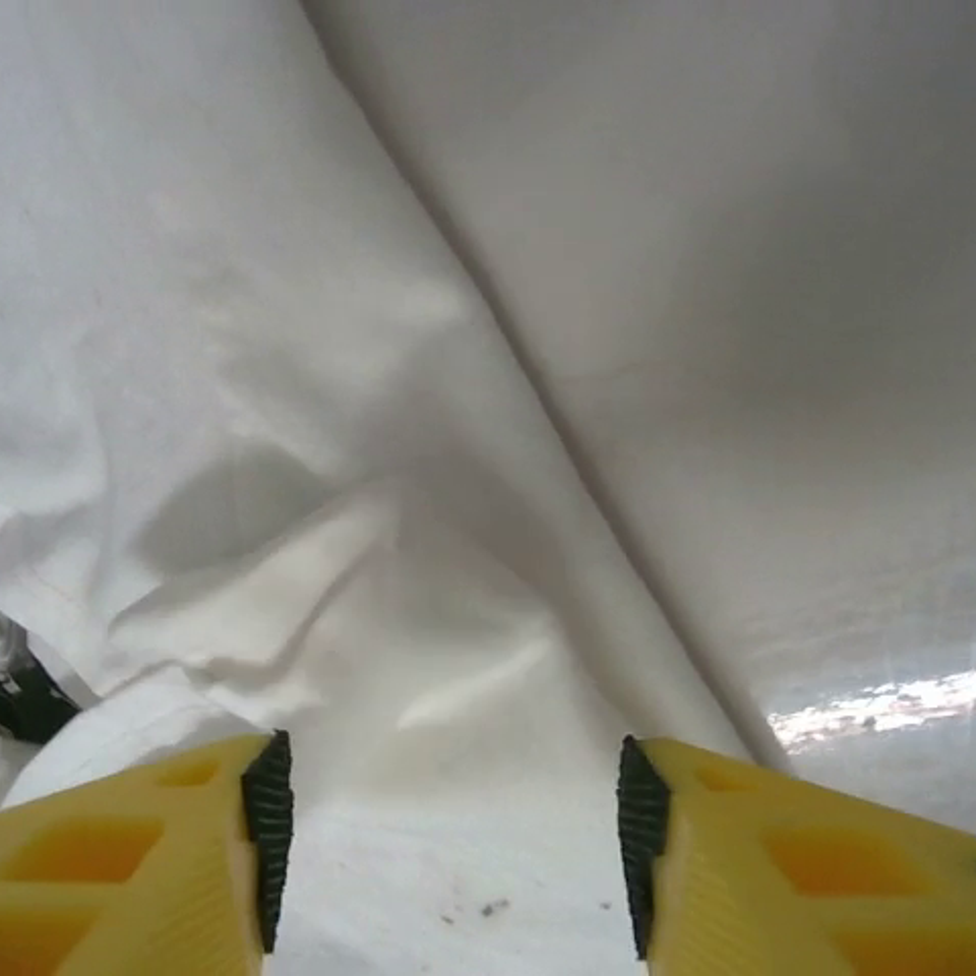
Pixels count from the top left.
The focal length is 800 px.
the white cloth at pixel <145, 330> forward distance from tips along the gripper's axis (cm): 7.8
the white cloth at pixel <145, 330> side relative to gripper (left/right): left
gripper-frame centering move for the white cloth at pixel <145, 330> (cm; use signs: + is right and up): (-5.9, 3.1)
